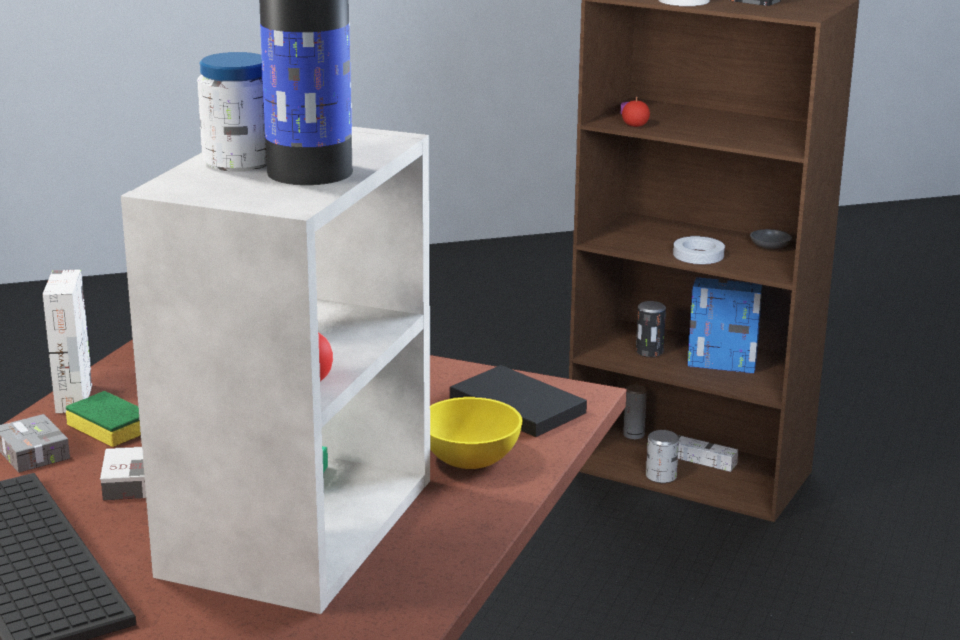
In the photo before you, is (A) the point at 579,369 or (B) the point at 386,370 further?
(A) the point at 579,369

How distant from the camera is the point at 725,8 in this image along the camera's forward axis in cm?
329.7

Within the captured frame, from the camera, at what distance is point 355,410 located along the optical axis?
189.7 centimetres

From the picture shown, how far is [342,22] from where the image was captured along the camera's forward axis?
1.539 metres

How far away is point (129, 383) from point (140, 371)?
572mm

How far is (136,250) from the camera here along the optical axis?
61.38 inches

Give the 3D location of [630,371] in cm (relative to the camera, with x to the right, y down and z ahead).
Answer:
(35.2, 12.0, 367.0)

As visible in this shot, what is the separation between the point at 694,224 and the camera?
3765 millimetres

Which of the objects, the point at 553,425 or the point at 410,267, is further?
the point at 553,425

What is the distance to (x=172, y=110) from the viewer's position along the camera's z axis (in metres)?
4.902

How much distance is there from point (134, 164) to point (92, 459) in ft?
10.177

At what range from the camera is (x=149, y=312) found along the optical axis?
1.581 m

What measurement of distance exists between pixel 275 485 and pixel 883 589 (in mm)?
2094

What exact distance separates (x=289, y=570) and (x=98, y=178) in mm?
3495

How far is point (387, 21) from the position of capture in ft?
16.376

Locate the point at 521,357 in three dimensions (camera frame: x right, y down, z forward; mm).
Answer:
(118, 107, 4461)

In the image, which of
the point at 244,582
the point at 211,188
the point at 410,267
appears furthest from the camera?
the point at 410,267
